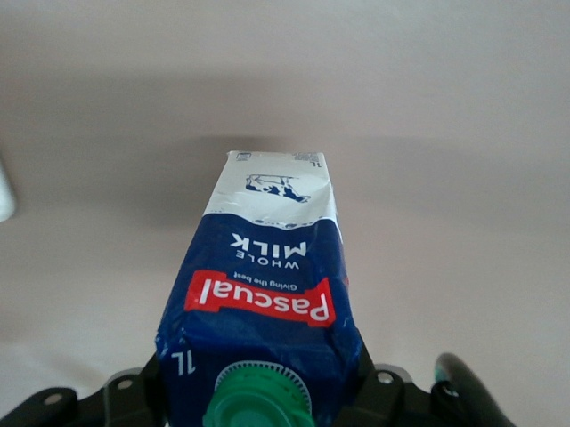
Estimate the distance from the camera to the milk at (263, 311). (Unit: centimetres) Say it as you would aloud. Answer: Twelve centimetres
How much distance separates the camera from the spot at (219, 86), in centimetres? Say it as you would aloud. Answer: Thirty-eight centimetres
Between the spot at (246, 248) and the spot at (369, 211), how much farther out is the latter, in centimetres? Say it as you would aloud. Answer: Twenty-nine centimetres
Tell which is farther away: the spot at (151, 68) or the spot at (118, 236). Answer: The spot at (118, 236)
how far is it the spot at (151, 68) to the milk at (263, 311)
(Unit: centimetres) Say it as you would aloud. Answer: Thirty-five centimetres
